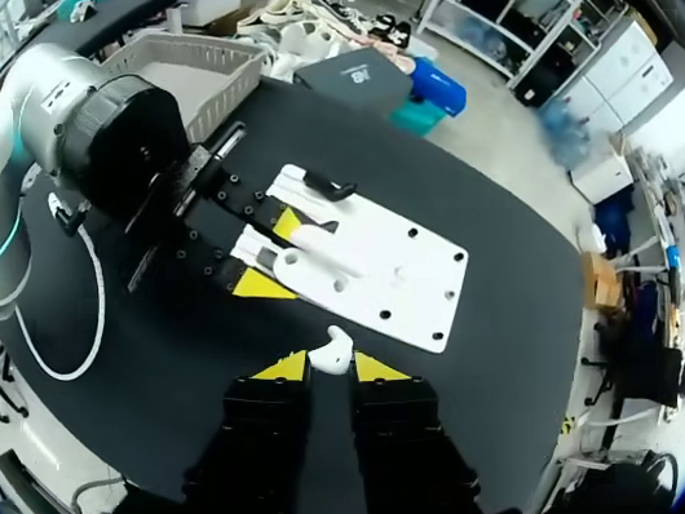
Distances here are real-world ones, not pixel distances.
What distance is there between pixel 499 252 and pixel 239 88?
51.0 cm

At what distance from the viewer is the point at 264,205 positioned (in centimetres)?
16.1

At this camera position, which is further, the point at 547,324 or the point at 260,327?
the point at 547,324

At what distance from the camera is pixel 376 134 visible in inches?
16.73

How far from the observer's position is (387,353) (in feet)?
1.06

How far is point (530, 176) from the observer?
170.9cm

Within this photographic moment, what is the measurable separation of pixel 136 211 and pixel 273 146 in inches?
11.25

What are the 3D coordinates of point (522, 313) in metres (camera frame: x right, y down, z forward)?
(0.310, 0.098, 0.387)

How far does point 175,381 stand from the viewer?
10.12 inches

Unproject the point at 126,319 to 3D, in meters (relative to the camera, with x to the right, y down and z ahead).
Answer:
(-0.274, 0.083, 0.261)

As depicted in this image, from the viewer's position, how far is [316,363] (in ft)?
0.32

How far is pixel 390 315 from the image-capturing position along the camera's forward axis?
32.8 centimetres

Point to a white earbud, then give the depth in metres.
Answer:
(331, 350), 0.100 metres

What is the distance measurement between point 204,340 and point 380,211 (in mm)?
283

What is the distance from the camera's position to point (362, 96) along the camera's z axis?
2.080 ft

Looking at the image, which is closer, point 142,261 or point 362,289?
point 142,261

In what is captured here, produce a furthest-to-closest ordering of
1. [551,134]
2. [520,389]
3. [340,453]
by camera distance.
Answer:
1. [551,134]
2. [520,389]
3. [340,453]

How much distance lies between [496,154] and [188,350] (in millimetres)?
2113
